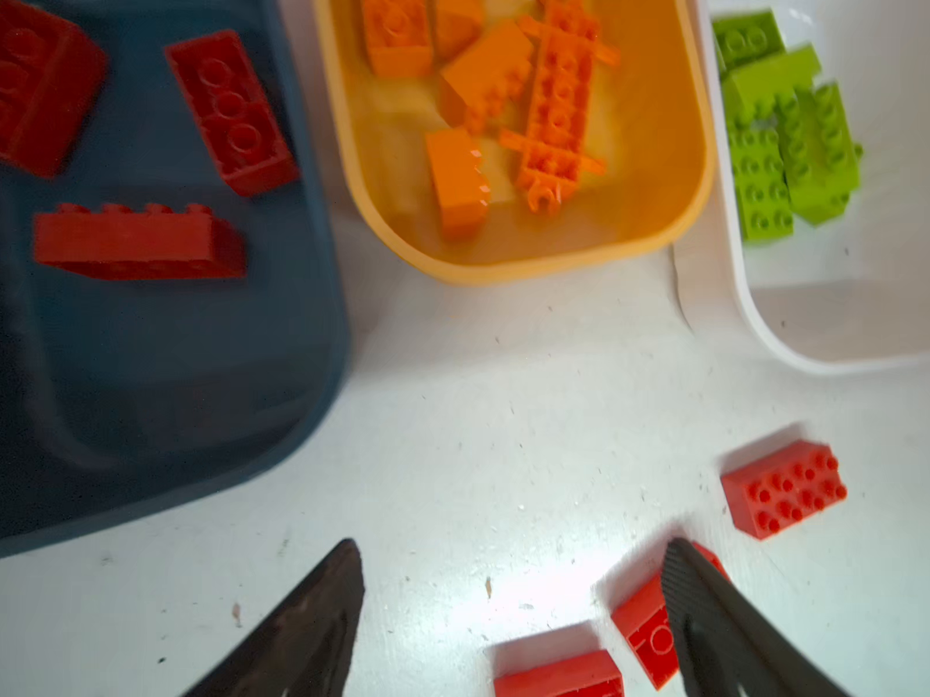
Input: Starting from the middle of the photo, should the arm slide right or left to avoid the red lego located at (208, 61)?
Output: right
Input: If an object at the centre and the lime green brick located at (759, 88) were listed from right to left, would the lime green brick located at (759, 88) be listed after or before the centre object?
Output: before
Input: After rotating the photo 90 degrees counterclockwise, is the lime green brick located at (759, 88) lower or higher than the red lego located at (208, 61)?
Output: higher
